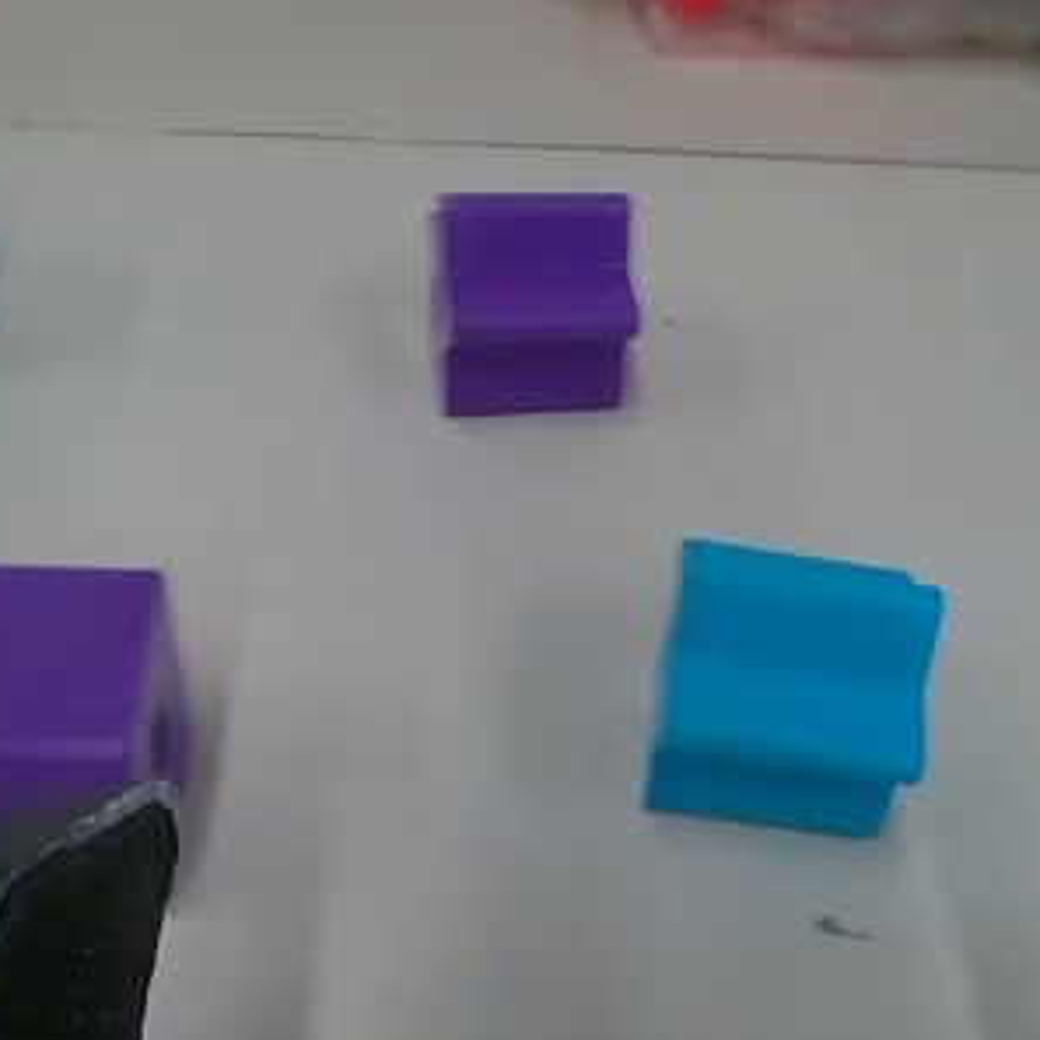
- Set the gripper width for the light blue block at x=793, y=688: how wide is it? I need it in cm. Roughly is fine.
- 3 cm
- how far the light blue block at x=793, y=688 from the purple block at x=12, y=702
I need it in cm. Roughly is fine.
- 9 cm
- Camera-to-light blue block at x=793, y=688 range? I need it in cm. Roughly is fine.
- 16 cm
